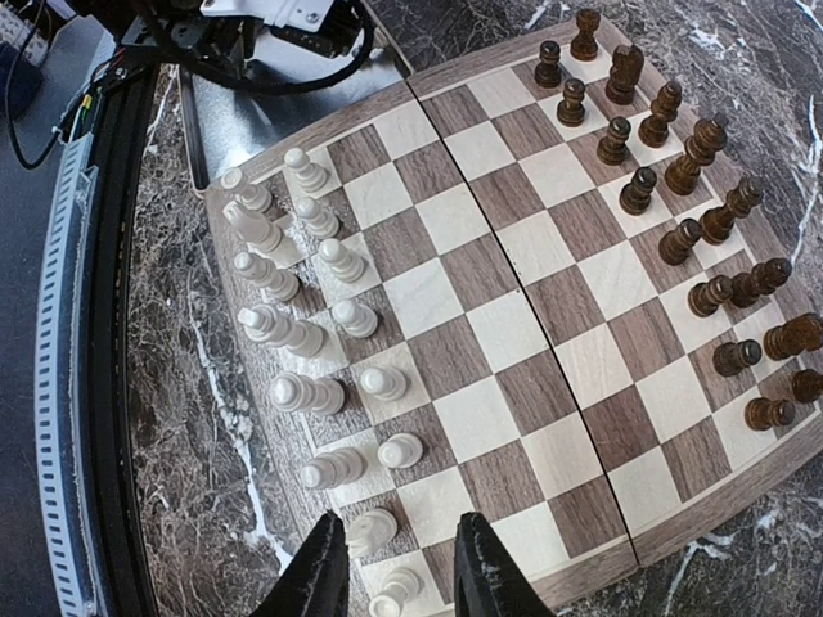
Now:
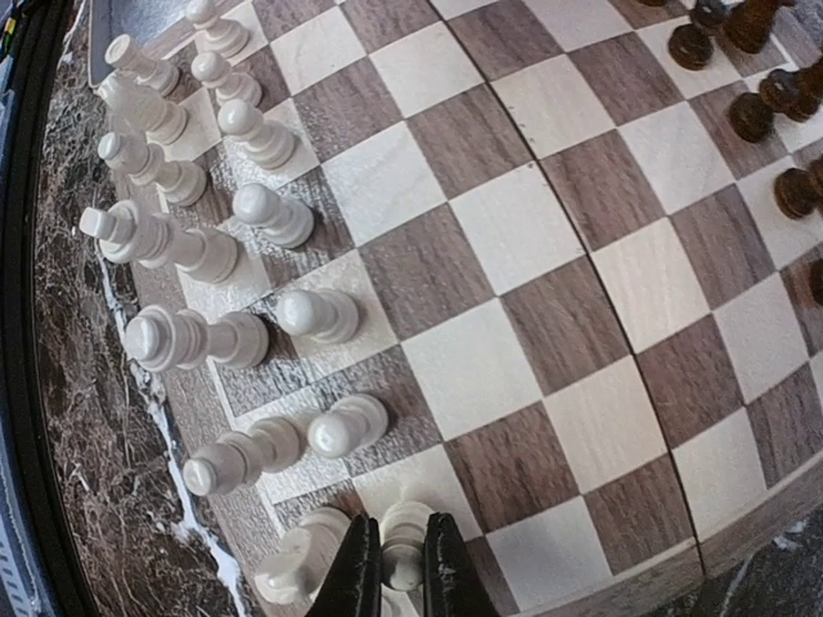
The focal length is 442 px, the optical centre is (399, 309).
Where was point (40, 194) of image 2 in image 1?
[133, 266]
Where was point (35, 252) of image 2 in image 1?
[128, 313]
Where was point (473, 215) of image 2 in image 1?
[480, 322]
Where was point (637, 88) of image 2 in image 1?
[593, 233]
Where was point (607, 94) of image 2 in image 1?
[572, 239]
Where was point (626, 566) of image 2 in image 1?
[579, 552]
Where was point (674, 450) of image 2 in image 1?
[608, 473]
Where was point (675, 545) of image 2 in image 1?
[614, 539]
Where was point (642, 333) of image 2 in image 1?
[585, 397]
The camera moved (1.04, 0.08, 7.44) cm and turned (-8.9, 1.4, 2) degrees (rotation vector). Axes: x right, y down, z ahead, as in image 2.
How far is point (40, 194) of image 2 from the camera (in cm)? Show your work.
In image 1: (133, 266)
Lens distortion: too large to triangulate
Estimated depth: about 19.9 cm
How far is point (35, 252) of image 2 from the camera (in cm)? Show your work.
In image 1: (128, 313)
Lens distortion: too large to triangulate
Estimated depth: about 19.5 cm
